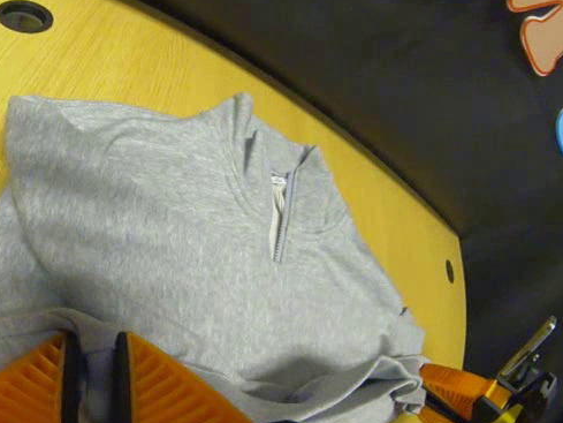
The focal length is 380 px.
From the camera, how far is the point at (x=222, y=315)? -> 23.9 cm
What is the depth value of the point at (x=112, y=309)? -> 17.6 cm
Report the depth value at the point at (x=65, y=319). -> 13.1 cm
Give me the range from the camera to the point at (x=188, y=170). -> 26.2 cm
